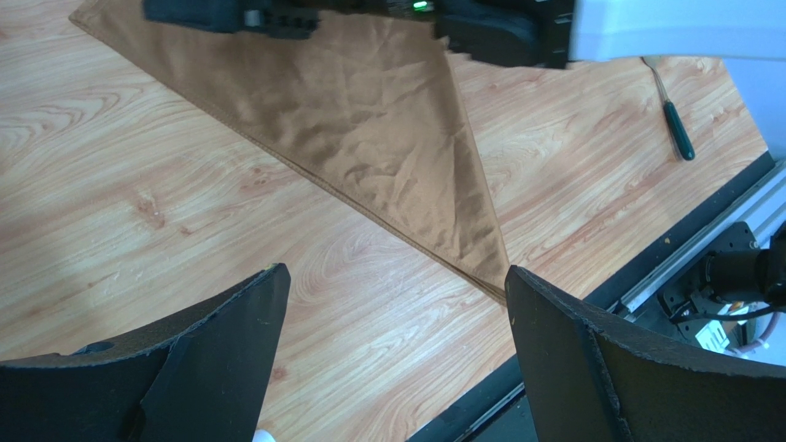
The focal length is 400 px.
To bring the tool in line with the cloth seen at (342, 99), nudge it left.
The gripper's remaining advance to be level with the cloth seen at (342, 99) is 26.4 centimeters.
